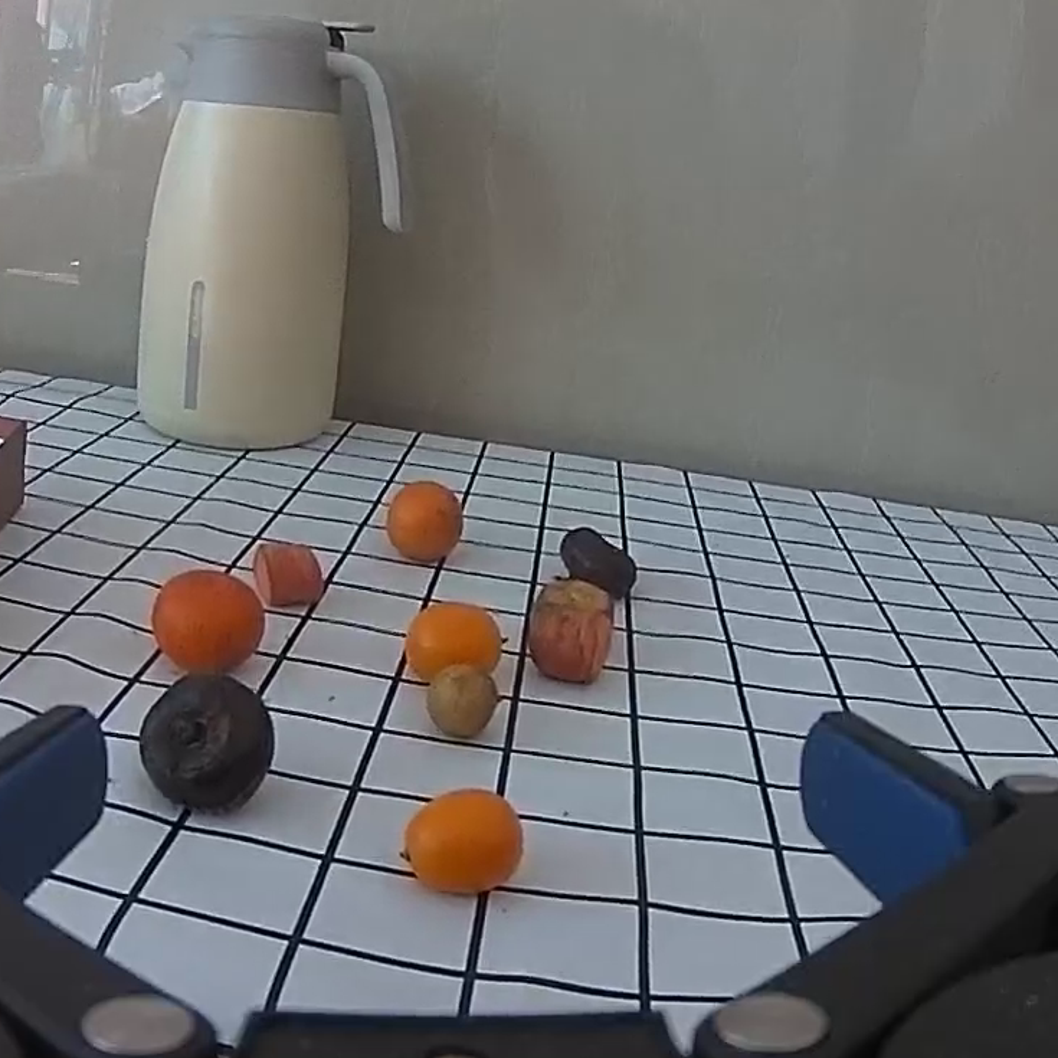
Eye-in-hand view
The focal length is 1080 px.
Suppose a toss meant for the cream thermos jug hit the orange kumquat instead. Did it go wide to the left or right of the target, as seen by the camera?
Right

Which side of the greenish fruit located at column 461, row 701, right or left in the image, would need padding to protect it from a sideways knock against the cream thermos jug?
Left

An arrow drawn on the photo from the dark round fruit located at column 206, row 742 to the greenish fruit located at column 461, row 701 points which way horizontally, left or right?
Right

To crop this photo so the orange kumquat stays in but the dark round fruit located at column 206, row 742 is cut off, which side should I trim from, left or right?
Left

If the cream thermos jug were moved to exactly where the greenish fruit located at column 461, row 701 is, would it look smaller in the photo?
No

